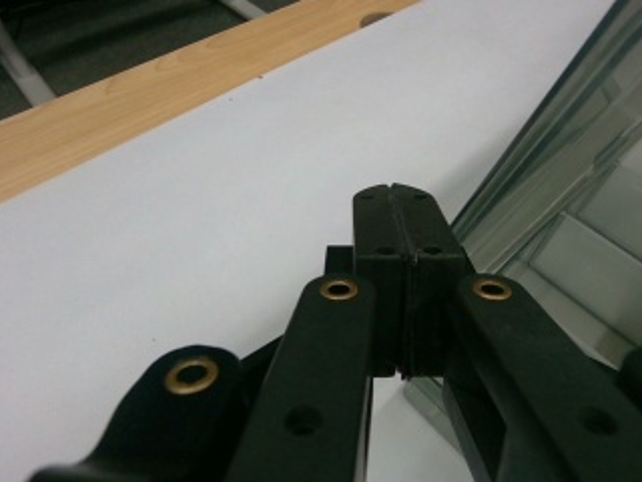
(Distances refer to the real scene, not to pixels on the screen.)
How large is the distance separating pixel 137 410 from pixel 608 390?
60 millimetres

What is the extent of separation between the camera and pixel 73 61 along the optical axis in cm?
146.2

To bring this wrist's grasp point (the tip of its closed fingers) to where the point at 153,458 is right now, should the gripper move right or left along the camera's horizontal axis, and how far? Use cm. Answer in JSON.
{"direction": "left", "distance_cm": 3.3}

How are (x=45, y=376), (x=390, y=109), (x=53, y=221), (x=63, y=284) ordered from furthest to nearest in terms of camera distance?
1. (x=390, y=109)
2. (x=53, y=221)
3. (x=63, y=284)
4. (x=45, y=376)

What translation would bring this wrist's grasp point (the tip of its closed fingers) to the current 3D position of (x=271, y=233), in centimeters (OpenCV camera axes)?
(-3.9, 0.1, 12.4)

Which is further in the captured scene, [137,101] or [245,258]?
[137,101]

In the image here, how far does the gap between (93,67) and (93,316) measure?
1.50m

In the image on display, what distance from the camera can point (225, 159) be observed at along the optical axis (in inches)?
10.36

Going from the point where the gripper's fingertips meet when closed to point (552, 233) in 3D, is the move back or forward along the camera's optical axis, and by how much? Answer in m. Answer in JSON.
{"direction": "forward", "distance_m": 0.079}

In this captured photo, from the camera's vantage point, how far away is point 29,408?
18.2cm

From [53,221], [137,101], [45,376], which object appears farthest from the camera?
[137,101]

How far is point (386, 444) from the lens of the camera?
16.8cm

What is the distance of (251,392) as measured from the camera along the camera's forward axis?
69mm

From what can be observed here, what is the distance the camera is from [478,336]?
66 millimetres

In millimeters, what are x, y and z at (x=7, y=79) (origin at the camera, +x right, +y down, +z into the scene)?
(-960, -497, 1421)

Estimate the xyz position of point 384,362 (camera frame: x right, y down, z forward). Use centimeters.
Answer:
(1.3, 2.5, 8.9)

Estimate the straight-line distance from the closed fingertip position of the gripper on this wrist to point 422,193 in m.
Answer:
0.02

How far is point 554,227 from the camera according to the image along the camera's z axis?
7.23 inches

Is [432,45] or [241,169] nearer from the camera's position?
[241,169]

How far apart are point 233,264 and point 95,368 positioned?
0.07m

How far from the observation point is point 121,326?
0.20 m

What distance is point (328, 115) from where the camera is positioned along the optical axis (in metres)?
0.29

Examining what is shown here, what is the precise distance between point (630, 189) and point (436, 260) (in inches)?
6.75

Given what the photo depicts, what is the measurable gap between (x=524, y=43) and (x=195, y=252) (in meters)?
0.31

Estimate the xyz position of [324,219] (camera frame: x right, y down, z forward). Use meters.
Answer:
(0.002, -0.011, 0.236)

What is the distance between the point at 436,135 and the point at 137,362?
0.690ft

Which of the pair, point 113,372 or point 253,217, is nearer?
point 113,372
